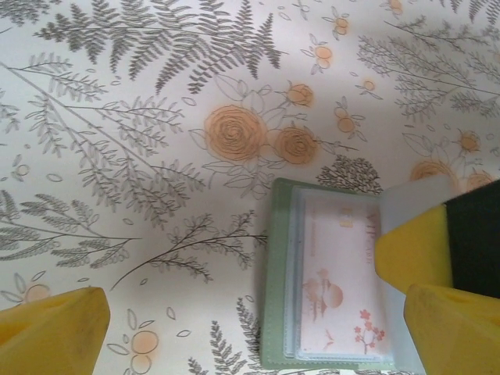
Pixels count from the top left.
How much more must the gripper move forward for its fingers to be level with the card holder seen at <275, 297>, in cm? 5.3 cm
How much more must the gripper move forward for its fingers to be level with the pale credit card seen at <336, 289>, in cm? 6.0 cm
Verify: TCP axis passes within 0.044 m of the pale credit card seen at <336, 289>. nope
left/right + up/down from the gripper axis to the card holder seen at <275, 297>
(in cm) 1.0 cm right, then 5.4 cm down
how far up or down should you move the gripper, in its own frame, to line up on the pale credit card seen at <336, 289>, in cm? 5.5 cm down
